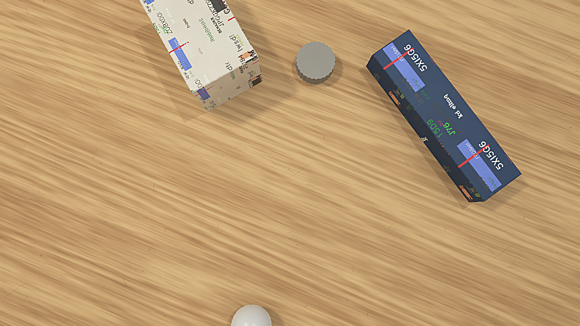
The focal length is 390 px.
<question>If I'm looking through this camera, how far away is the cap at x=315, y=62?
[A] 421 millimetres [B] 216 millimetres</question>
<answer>[A]</answer>
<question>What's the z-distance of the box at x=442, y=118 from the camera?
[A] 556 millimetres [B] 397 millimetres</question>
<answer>[B]</answer>
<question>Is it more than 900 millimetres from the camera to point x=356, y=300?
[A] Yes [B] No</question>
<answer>[B]</answer>
